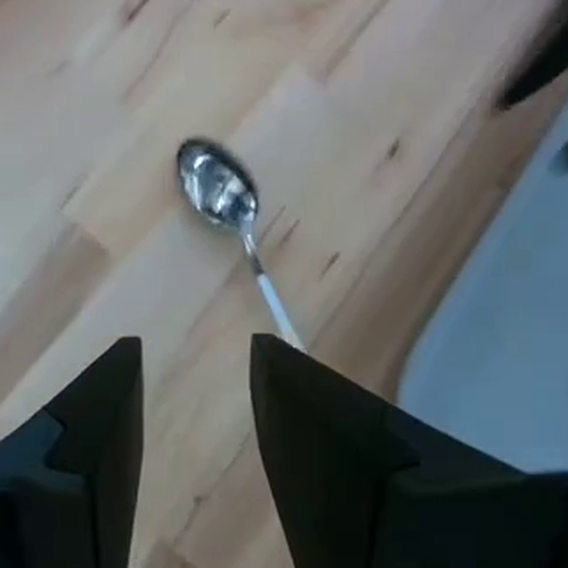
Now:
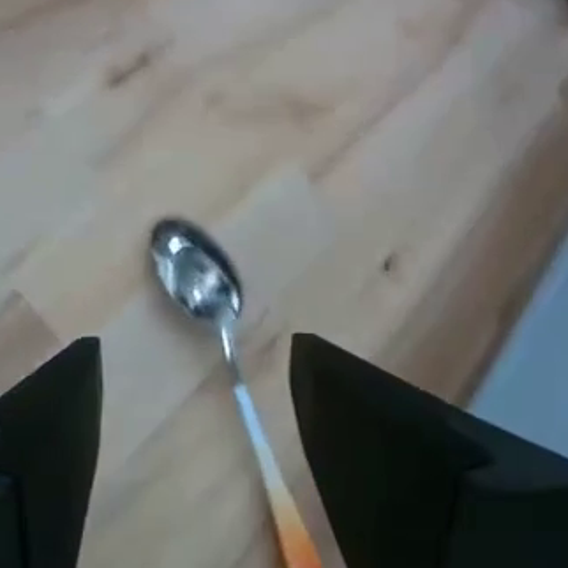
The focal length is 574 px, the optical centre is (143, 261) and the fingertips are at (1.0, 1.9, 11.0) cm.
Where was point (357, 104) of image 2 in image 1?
out of view
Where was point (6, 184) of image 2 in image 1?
[49, 131]
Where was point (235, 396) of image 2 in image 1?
[258, 282]
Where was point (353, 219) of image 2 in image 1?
[359, 111]
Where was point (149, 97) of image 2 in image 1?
[163, 24]
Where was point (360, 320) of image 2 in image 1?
[368, 204]
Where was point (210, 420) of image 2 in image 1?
[236, 305]
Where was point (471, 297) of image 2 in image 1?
[474, 169]
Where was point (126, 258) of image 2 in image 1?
[158, 177]
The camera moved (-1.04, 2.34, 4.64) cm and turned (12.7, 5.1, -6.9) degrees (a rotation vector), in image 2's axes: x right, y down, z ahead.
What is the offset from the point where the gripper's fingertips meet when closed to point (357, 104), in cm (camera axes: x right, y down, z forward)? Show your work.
In image 1: out of view, so can't triangulate
Depth by eye: about 31.6 cm
Right of the camera = (x - centre x) * depth / focal length = (357 - 143) * 31.6 / 574 = 11.8 cm
Down from the camera = (y - centre y) * depth / focal length = (104 - 261) * 31.6 / 574 = -8.6 cm
Offset = (right, down, depth) - fingertips = (11.8, -8.6, 31.6) - (1.0, 1.9, 11.0) = (10.8, -10.5, 20.6) cm
Is that point where the fingertips would close? no
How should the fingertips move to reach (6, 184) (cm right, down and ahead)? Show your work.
In image 1: (49, 131)
Lens distortion: small
With the camera's turn undone = (49, 131) rotated by (-12.7, -5.1, 6.9) degrees = (8, 246)
Disparity in y = 246 - 184 = 62 px
Pixels from centre = 246 - 261 = -15 px
Depth = (focal length * move down - pixels from centre * move ahead) / disparity = (574 * 2.34 - (-15) * 4.64) / 62 = (1343.16 - (-69.6)) / 62 = 1412.76 / 62 = 22.8 cm
Right of the camera = (x - centre x) * depth / focal length = (6 - 143) * 22.8 / 574 = -5.4 cm
Down from the camera = (y - centre y) * depth / focal length = (184 - 261) * 22.8 / 574 = -3.1 cm
Offset = (right, down, depth) - fingertips = (-5.4, -3.1, 22.8) - (1.0, 1.9, 11.0) = (-6.4, -5.0, 11.8) cm
Is that point where the fingertips would close? no
